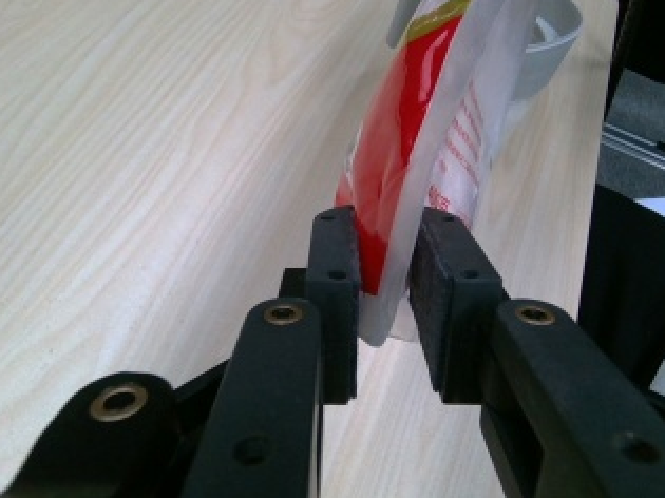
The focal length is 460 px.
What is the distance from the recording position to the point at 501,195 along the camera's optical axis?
0.305 meters

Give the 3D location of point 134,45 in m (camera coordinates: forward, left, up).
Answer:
(0.331, 0.141, 0.145)

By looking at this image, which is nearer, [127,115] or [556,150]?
[127,115]

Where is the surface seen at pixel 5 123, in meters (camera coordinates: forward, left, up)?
(0.286, 0.198, 0.076)

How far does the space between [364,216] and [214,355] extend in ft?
0.491

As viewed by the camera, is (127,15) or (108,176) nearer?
(108,176)

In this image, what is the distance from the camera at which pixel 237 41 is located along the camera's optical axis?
34.6cm

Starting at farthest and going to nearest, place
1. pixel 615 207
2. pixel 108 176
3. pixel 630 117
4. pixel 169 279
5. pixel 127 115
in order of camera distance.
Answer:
pixel 630 117 → pixel 615 207 → pixel 127 115 → pixel 108 176 → pixel 169 279

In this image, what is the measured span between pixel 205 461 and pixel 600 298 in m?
0.385

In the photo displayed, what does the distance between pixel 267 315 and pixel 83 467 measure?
0.108 ft

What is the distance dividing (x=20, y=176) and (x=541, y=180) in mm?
330

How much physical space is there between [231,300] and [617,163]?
1.291m

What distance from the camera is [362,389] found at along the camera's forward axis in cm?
23.4

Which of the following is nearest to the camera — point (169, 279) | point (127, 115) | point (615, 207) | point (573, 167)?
point (169, 279)

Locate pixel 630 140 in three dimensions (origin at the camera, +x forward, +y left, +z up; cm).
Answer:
(123.6, -83.5, 30.5)

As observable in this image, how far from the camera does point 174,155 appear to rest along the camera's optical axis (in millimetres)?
290

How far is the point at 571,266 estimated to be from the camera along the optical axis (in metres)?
0.284

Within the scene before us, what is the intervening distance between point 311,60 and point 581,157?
215 mm

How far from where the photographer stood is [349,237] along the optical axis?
0.334ft

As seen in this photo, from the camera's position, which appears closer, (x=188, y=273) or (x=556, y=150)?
(x=188, y=273)

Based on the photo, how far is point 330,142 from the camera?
0.310 meters

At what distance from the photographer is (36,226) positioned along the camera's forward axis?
0.841ft

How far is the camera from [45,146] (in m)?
0.282
